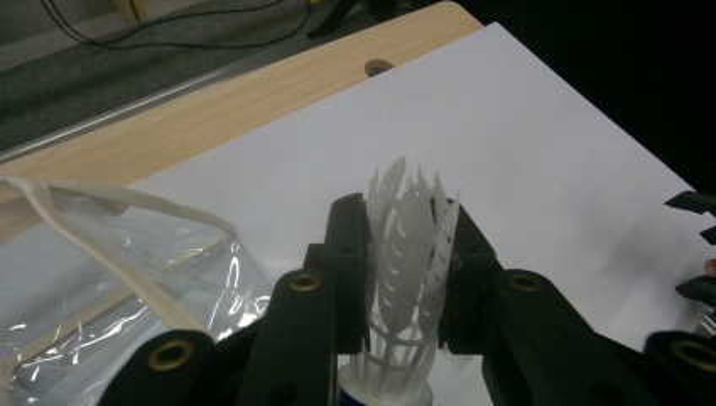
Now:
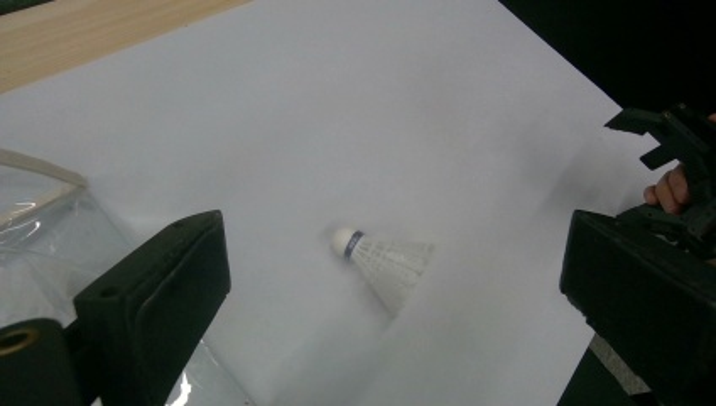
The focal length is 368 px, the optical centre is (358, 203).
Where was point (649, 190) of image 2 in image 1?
[709, 263]
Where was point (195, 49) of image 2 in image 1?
[312, 126]
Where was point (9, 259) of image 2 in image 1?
[188, 287]
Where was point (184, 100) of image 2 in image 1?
[305, 168]
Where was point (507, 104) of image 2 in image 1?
[570, 173]
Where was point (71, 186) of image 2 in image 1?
[228, 235]
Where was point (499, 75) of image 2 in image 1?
[562, 147]
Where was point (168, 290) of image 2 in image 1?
on the gripper
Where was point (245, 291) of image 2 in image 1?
hidden
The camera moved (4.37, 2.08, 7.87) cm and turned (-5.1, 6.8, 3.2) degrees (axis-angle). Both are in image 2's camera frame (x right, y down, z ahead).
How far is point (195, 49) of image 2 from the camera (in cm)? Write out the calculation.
Match in image 1: (312, 126)
Lens distortion: small
Without the rotation = (312, 126) rotated by (5.1, -6.8, -3.2) degrees = (260, 93)
Shift in x = 260 - 195 = 65 px
Pixels from centre = 260 - 358 = -98 px
Depth = (focal length × move right - pixels from centre × move ahead) / shift = (368 × 4.37 - (-98) × 7.87) / 65 = (1608.16 - (-771.26)) / 65 = 2379.42 / 65 = 36.6 cm
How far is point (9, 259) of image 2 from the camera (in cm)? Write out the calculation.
Match in image 1: (188, 287)
Lens distortion: small
Without the rotation = (188, 287) rotated by (5.1, -6.8, -3.2) degrees = (140, 268)
Shift in x = 140 - 9 = 131 px
Pixels from centre = 140 - 358 = -218 px
Depth = (focal length × move right - pixels from centre × move ahead) / shift = (368 × 4.37 - (-218) × 7.87) / 131 = (1608.16 - (-1715.66)) / 131 = 3323.82 / 131 = 25.4 cm
